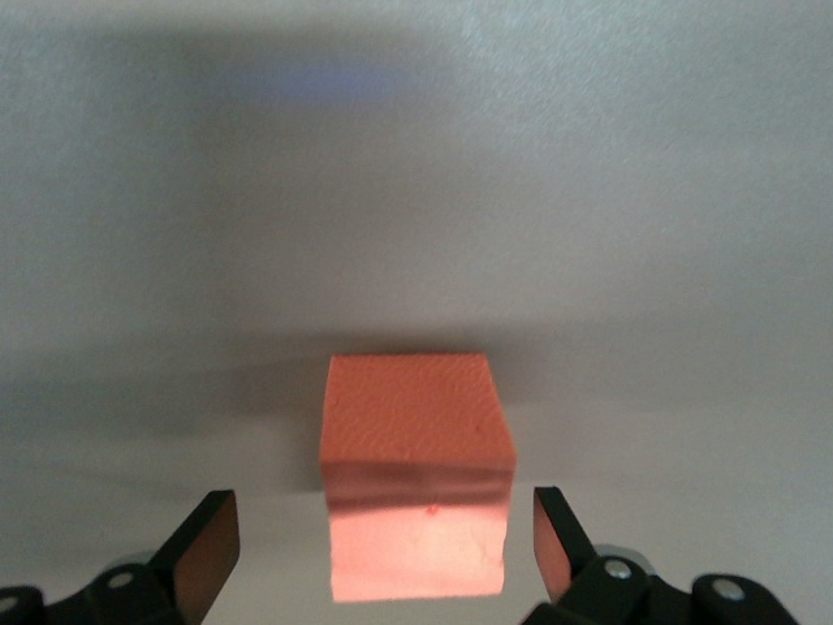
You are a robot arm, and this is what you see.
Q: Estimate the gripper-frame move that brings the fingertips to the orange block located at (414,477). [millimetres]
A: 9 right; 15 up; 17 back
